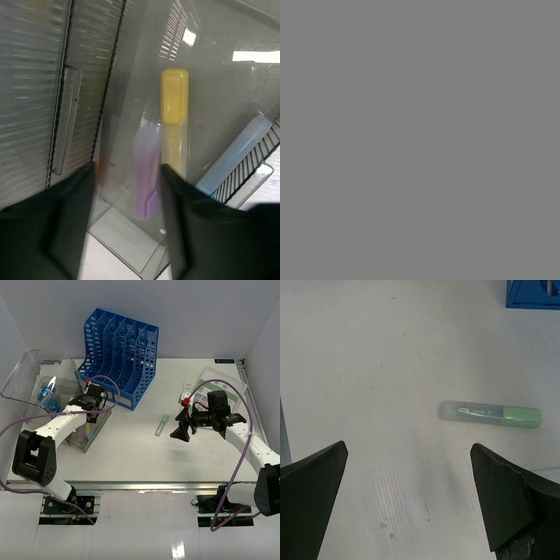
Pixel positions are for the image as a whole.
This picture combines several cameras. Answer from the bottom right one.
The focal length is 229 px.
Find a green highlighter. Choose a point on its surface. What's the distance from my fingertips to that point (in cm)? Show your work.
Where the fingertips would meet: pixel (408, 448), depth ≈ 14.9 cm
Green highlighter: pixel (490, 415), depth ≈ 27.3 cm
Forward = object depth - fingertip depth = 27.3 - 14.9 = 12.4 cm
Right of the fingertips ≈ 9.3 cm
Down from the fingertips ≈ -2.7 cm
Distance = √(forward² + right² + down²) = √(12.4² + 9.3² + (-2.7)²) = 15.7 cm
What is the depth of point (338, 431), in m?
0.306
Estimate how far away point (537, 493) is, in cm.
7.1
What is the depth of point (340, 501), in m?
0.285
